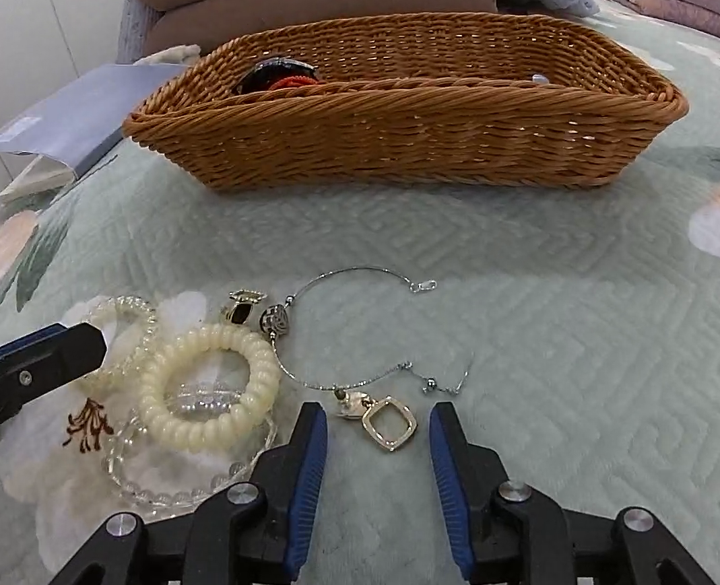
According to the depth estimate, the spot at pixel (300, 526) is 7.3 cm from the camera.
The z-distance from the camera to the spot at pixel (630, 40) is 46.1 cm.
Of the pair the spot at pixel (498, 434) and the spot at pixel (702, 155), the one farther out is the spot at pixel (702, 155).
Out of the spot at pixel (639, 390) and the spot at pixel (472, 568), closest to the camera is the spot at pixel (472, 568).
